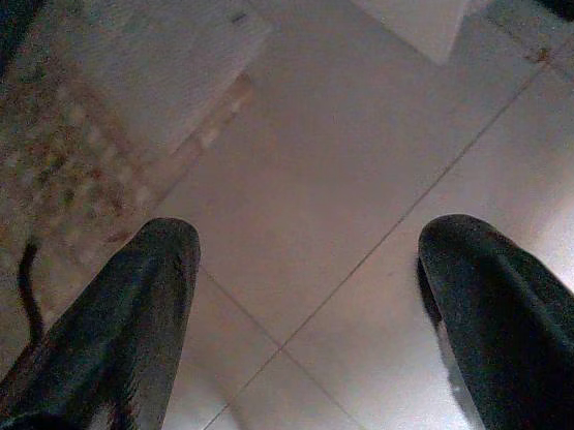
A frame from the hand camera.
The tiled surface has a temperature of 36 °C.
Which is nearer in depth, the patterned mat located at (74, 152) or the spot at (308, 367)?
spot at (308, 367)
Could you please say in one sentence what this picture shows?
Two dark gripper fingers reach over a pale tiled surface, with a mottled, patterned mat or rug on the left.
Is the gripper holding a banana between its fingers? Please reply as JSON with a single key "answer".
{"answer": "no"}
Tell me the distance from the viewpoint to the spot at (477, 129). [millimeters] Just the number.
574
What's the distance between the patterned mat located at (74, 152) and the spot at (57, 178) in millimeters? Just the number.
63
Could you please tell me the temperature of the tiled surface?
36 °C
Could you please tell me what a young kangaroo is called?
A joey
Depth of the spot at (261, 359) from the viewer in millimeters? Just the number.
679
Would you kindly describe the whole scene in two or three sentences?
The view looks down on a pale, tiled surface with thin dark lines between the tiles. A mottled brownish and grey material lies along the left side, and part of a pale object shows at the top. Two dark gripper fingers come in from the lower corners, and the lighting is rather dim.
